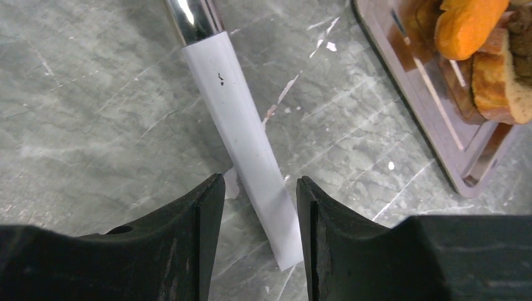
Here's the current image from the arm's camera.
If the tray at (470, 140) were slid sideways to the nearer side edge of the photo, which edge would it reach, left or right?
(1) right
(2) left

(1) right

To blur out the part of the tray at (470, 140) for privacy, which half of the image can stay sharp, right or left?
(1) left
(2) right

(1) left

